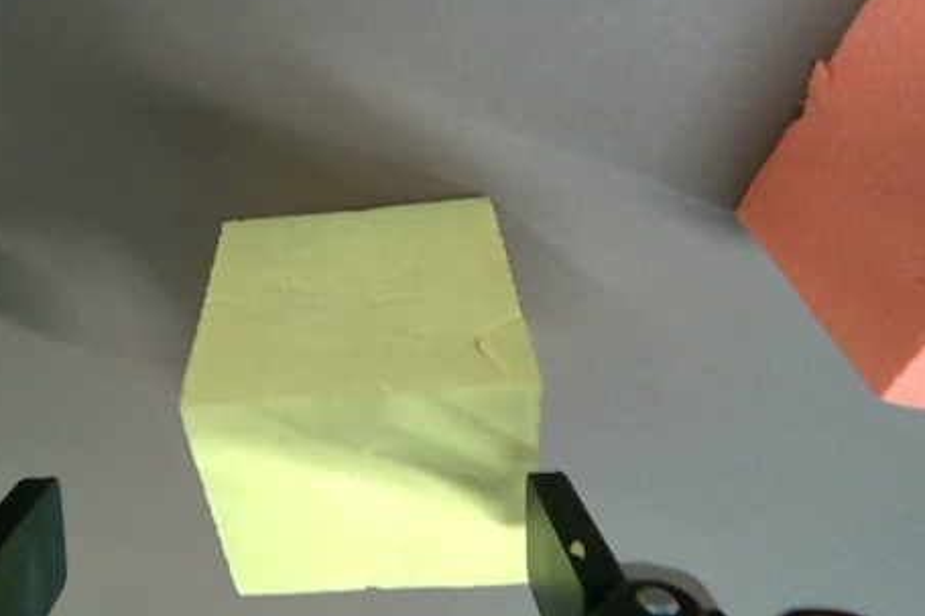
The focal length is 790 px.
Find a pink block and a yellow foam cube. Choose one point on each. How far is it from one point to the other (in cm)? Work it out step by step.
Pink block: pixel (869, 204), depth ≈ 13.5 cm
Yellow foam cube: pixel (364, 389), depth ≈ 13.2 cm
Offset across the image ≈ 9.3 cm
Depth offset = 13.5 - 13.2 = 0.3 cm
Distance = sqrt(offset across the image^2 + depth offset^2) = sqrt(9.3^2 + 0.3^2) = 9.3 cm
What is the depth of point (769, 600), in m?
0.262
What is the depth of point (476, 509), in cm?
14.5
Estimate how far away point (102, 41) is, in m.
0.158
